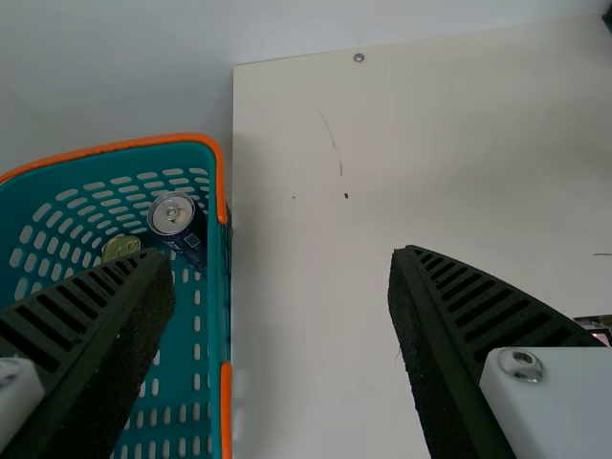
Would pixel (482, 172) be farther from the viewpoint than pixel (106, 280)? Yes.
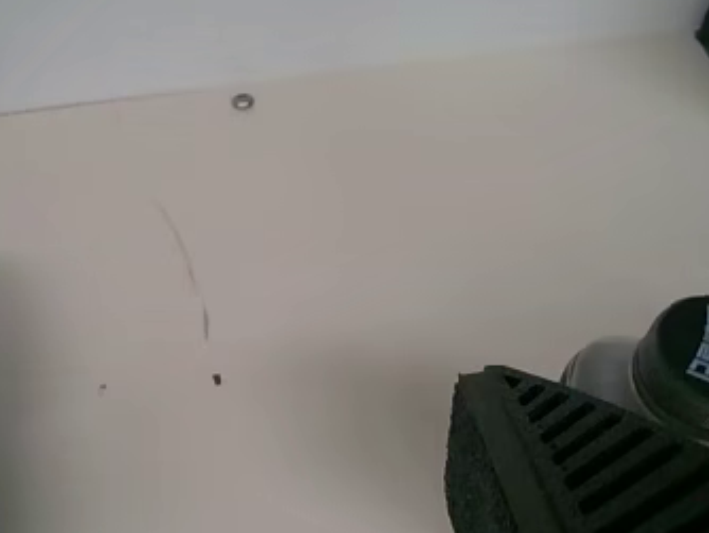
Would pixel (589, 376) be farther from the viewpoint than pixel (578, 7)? No.
